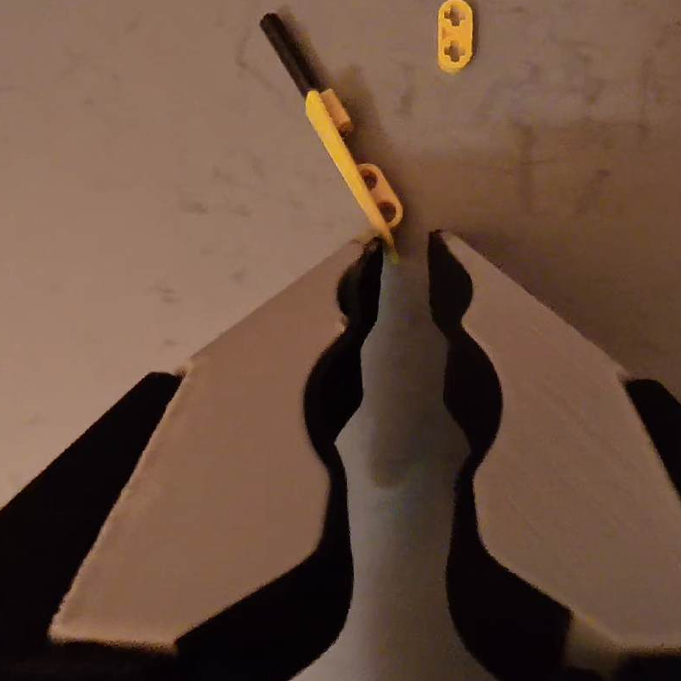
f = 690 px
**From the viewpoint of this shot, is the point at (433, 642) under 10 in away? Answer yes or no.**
Yes

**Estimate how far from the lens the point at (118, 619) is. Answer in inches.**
2.7

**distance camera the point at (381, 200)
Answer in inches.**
5.9

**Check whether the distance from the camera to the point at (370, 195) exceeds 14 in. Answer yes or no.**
No

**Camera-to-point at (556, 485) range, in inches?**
3.1

